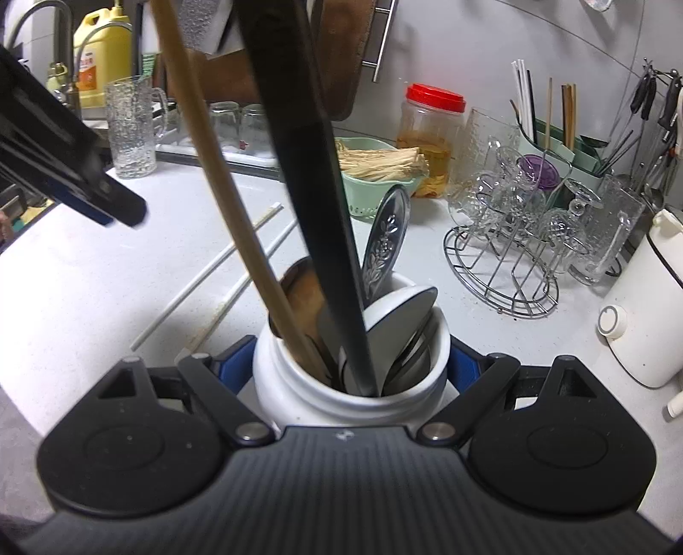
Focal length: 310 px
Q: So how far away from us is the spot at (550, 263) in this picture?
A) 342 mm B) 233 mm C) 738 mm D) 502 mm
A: A
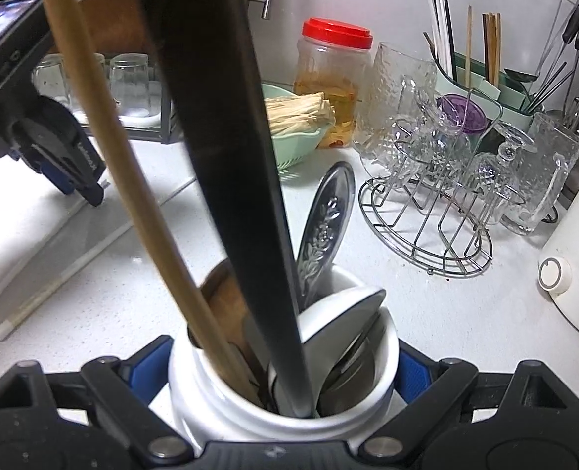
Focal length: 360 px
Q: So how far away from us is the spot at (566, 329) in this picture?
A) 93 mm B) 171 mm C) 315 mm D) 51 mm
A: C
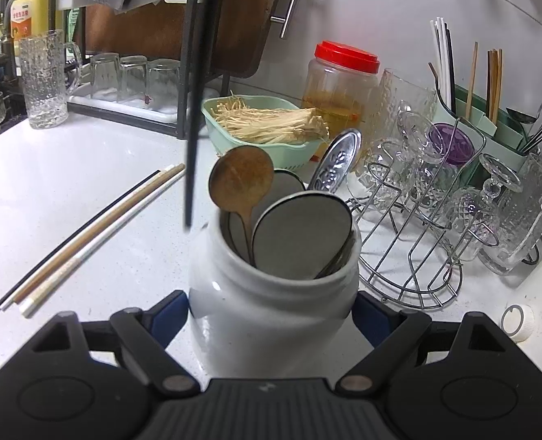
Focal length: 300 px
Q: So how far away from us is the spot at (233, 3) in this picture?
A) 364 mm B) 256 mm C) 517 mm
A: A
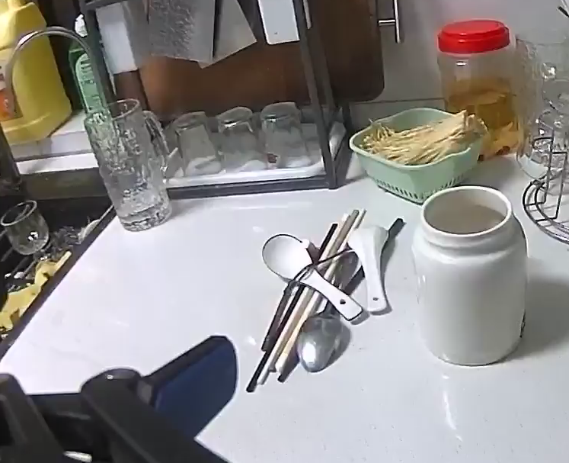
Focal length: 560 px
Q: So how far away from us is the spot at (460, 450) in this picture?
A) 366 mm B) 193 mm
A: A
